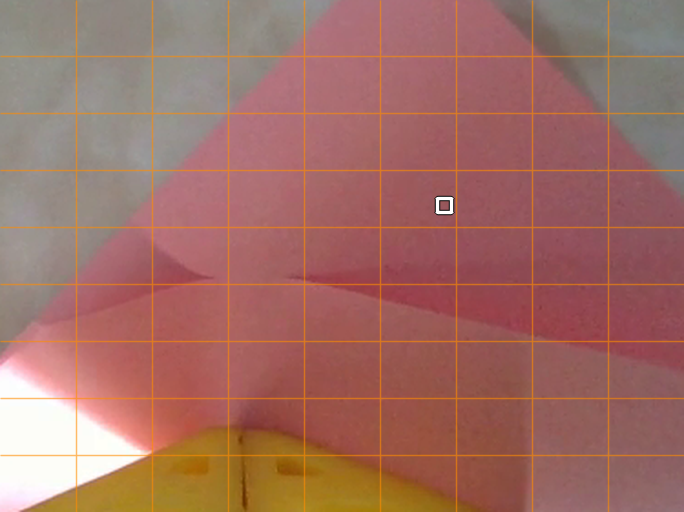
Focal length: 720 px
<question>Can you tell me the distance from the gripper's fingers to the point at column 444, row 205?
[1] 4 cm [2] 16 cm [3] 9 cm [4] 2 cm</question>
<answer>[1] 4 cm</answer>
